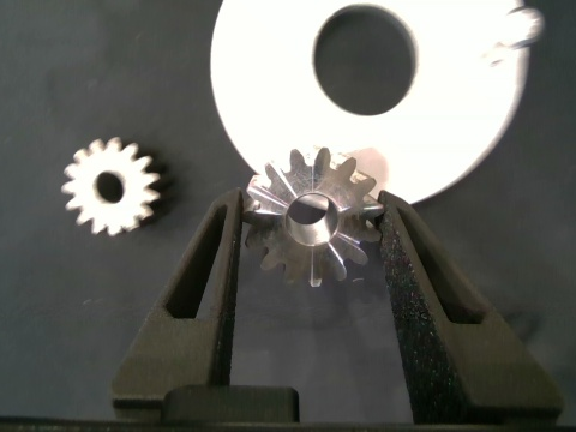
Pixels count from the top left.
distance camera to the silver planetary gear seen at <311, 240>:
12.1cm
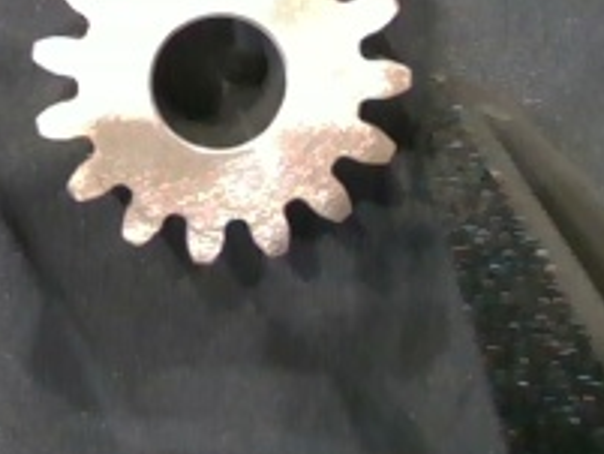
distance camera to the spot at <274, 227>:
11.7cm
